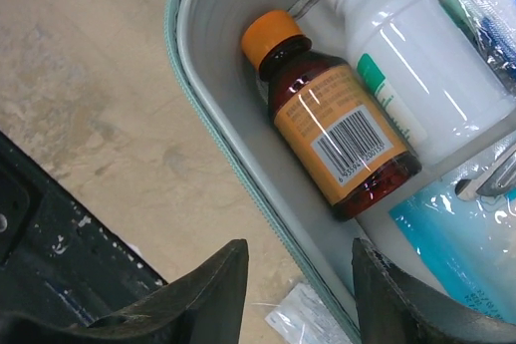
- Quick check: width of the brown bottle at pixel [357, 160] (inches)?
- I'd say 1.5 in.
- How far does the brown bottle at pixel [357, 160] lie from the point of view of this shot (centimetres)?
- 15.7 cm, roughly.
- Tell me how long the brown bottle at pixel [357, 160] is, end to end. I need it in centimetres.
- About 9.4 cm.
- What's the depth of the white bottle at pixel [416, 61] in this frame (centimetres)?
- The camera is 15.1 cm from the white bottle at pixel [416, 61].
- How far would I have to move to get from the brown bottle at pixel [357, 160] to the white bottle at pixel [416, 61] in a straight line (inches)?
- I'd say 1.7 in.
